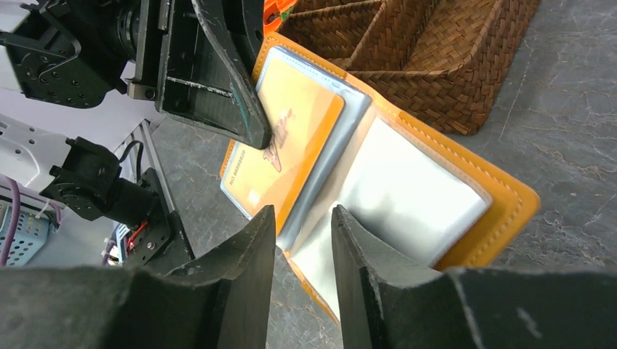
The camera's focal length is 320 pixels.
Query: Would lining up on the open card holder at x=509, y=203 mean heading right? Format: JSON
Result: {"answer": true}
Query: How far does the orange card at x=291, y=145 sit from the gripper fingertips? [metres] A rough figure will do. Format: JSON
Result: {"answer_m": 0.03}
